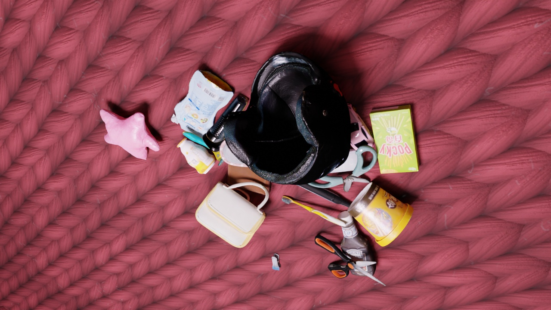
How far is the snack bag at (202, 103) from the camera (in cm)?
100.6
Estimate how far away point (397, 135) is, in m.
0.869
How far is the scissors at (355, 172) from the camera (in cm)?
92.8
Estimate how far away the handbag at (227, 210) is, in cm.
105.2
